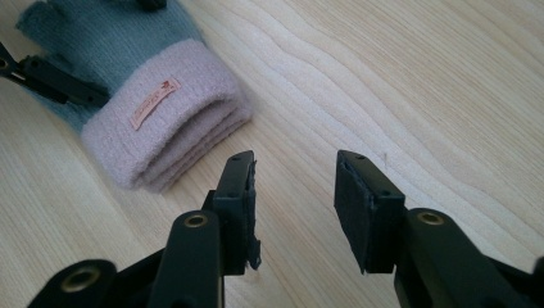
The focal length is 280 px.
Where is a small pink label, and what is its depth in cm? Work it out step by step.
Location: (171, 85)
Endpoints: (131, 123), (177, 79)
Size in the image = sqrt((177 - 131)^2 + (123 - 79)^2) = 64 px
Actual size ≈ 3.2 cm
Depth = focal length * actual size / size in the image = 280 * 3.2 / 64 = 14.0 cm
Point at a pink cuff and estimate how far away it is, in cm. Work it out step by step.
Location: (148, 153)
Endpoints: (104, 168), (225, 67)
Size in the image = sqrt((225 - 104)^2 + (168 - 67)^2) = 158 px
Actual size ≈ 8.2 cm
Depth = focal length * actual size / size in the image = 280 * 8.2 / 158 = 14.5 cm
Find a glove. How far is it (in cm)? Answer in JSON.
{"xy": [132, 50], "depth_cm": 17.8}
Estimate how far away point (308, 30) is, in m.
0.192
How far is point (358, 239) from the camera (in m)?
0.080
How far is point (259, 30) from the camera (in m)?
0.193
